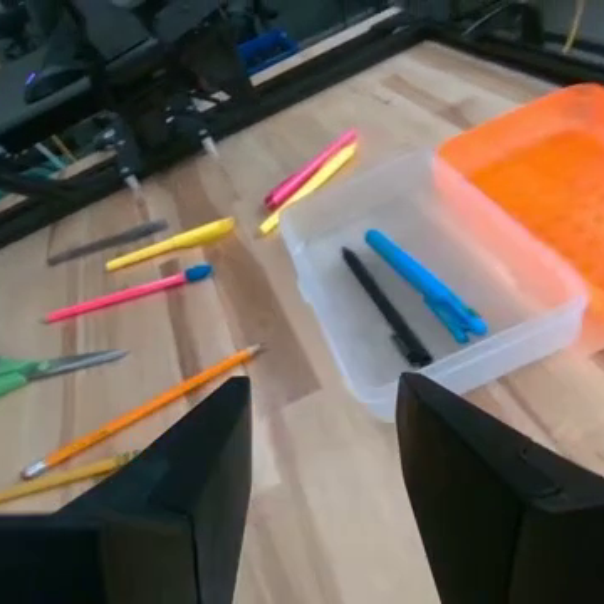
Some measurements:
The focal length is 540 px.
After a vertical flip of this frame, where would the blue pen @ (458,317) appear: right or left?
right

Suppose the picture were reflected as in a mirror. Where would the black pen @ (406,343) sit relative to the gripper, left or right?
left

